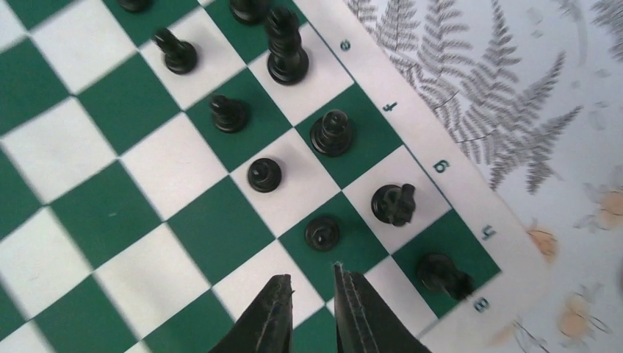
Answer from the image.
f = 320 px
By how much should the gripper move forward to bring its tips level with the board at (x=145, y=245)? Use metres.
about 0.043 metres
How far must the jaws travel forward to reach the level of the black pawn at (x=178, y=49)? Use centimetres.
about 7.4 centimetres
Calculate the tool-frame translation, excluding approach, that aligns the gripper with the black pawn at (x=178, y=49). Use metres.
0.062 metres left, 0.064 metres up
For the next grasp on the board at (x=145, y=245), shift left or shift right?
left
